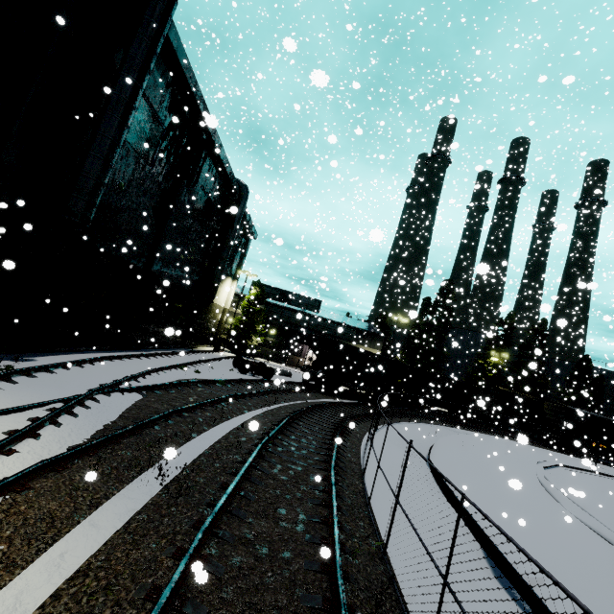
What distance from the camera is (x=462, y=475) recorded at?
12.4 metres

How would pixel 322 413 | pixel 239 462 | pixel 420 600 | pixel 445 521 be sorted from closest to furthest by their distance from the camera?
pixel 420 600 → pixel 239 462 → pixel 445 521 → pixel 322 413

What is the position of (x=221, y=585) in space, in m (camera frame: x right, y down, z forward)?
(-1.10, 3.56, 3.92)

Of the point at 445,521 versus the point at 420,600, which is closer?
the point at 420,600

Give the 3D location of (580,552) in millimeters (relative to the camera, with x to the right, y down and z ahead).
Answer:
(7333, 6562, 8219)

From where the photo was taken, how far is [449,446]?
694 inches

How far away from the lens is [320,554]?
505 centimetres

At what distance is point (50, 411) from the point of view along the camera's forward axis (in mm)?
7062

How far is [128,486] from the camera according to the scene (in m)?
5.60

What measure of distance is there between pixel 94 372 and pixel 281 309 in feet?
104

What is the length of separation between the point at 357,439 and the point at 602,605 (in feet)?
27.6

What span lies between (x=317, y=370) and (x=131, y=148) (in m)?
18.9

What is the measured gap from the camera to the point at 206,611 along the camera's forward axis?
3.51 metres

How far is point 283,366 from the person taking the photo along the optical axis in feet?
128

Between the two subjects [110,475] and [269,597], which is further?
[110,475]

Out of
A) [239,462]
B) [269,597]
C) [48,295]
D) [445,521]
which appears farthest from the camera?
[48,295]

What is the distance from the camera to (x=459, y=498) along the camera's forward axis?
31.4 ft

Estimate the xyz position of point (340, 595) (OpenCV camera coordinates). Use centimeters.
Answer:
(44, 379, 404)

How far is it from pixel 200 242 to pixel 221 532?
24.7 metres

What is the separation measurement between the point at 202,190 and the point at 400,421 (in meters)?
23.2

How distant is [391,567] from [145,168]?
19.4 meters

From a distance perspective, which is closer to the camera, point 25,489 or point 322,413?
point 25,489

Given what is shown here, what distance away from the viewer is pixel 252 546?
480 centimetres
